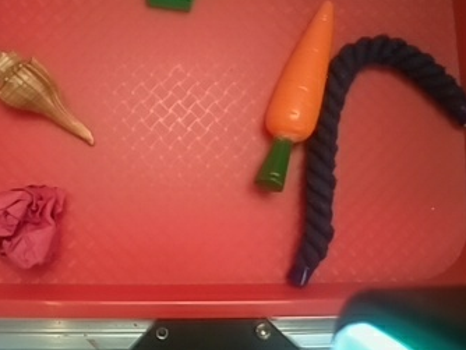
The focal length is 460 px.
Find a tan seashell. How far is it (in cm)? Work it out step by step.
Position in the image: (32, 92)
Opposite edges: (28, 111), (47, 71)
Span in pixels = √((47 − 28)² + (111 − 71)²) = 44 px
True span ≈ 2.6 cm
Distance = focal length × true span / span in pixels = 460 × 2.6 / 44 = 27.2 cm
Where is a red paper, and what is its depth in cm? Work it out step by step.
Position in the image: (20, 223)
Opposite edges: (7, 261), (24, 187)
Span in pixels = √((24 − 7)² + (261 − 187)²) = 76 px
True span ≈ 4.1 cm
Distance = focal length × true span / span in pixels = 460 × 4.1 / 76 = 24.8 cm
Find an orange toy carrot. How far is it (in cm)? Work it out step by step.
Position in the image: (299, 88)
Opposite edges: (275, 88), (321, 104)
Span in pixels = √((321 − 275)² + (104 − 88)²) = 49 px
True span ≈ 2.9 cm
Distance = focal length × true span / span in pixels = 460 × 2.9 / 49 = 27.2 cm
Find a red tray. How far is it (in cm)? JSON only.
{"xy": [168, 275], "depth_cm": 28.3}
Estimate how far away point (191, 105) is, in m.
0.288
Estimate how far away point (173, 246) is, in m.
0.284
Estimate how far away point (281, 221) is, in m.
0.287
